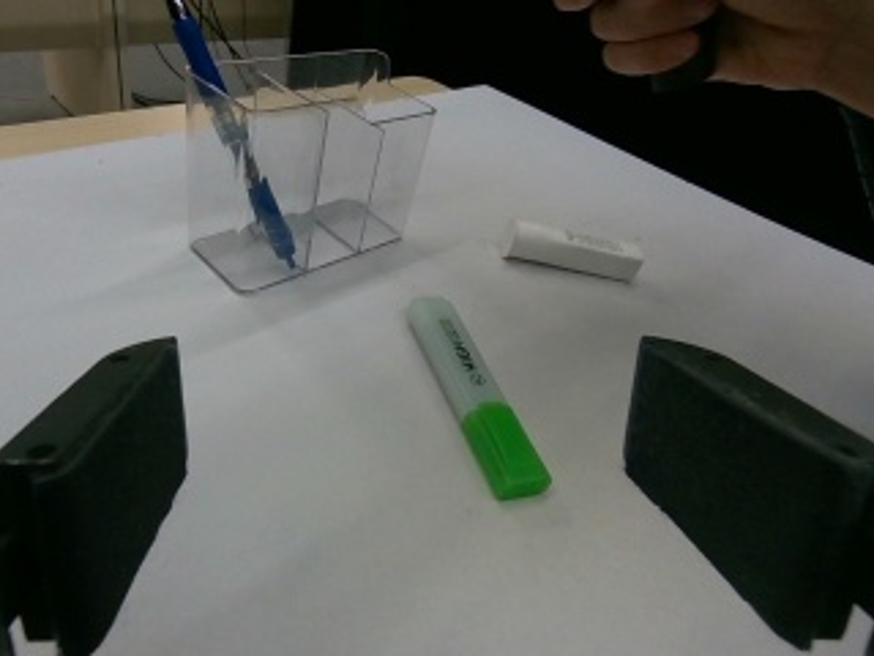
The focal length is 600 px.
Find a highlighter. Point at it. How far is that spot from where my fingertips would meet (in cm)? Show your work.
Where the fingertips would meet: at (411, 367), depth: about 11.4 cm
Highlighter: at (473, 392), depth: about 27.4 cm
Forward = object depth - fingertip depth = 27.4 - 11.4 = 16.0 cm
Right of the fingertips: about 4.3 cm
Down from the fingertips: about 2.2 cm
Straight-line distance = sqrt(forward^2 + right^2 + down^2) = sqrt(16.0^2 + 4.3^2 + 2.2^2) = 16.7 cm
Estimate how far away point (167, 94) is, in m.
2.031
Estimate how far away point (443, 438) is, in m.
0.268
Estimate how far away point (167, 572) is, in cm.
20.1
